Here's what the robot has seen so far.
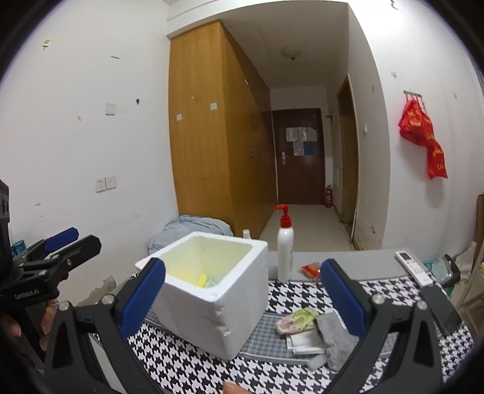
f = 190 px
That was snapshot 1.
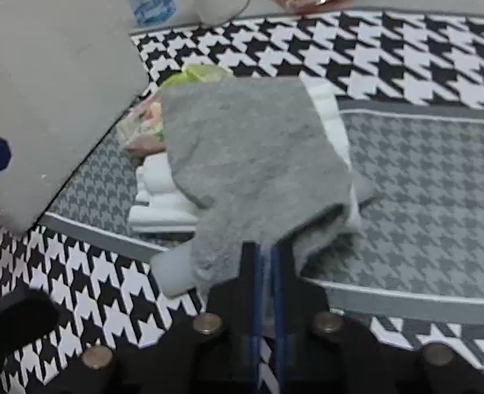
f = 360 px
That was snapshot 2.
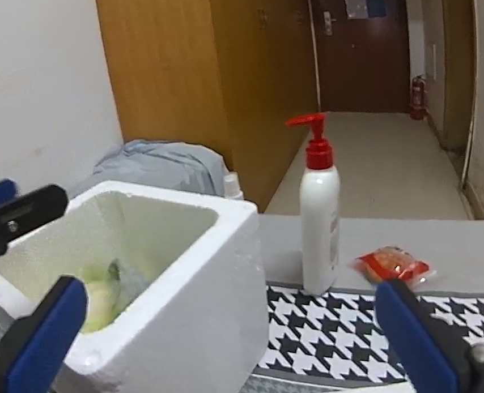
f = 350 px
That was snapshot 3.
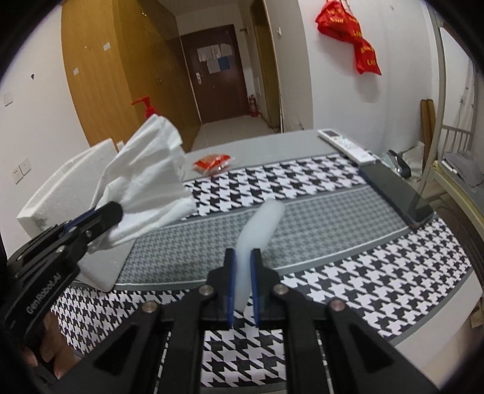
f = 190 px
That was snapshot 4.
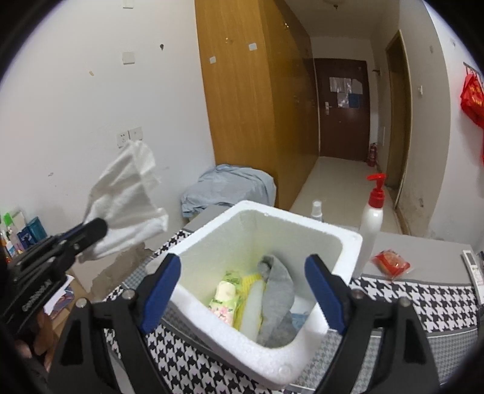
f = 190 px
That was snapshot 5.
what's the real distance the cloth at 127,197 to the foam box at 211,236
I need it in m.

0.122 m

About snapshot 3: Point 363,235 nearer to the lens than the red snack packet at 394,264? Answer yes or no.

No

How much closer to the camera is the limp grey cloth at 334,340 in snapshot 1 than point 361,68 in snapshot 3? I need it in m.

3.202 m

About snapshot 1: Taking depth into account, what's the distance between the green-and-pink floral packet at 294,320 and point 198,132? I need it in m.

1.554 m

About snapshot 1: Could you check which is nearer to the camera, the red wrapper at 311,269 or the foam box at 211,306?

The foam box

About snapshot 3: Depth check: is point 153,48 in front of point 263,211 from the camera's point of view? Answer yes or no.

Yes

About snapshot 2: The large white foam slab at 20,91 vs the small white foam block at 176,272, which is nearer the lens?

The small white foam block

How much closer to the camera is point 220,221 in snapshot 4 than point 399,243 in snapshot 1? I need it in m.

0.803 m

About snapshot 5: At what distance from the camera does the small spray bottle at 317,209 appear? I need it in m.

0.315 m

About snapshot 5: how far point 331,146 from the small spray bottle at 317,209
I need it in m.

3.595 m

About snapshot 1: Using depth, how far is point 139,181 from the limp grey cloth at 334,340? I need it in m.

1.498 m

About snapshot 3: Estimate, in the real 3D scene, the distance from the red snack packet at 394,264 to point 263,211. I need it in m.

1.668 m

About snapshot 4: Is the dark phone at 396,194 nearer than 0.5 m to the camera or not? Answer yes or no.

Yes

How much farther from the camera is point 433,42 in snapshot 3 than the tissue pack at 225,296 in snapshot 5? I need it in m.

2.316 m

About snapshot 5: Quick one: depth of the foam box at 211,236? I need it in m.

0.223 m

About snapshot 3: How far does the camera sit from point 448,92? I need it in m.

2.270 m

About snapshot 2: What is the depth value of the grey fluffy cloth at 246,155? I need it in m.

0.154 m

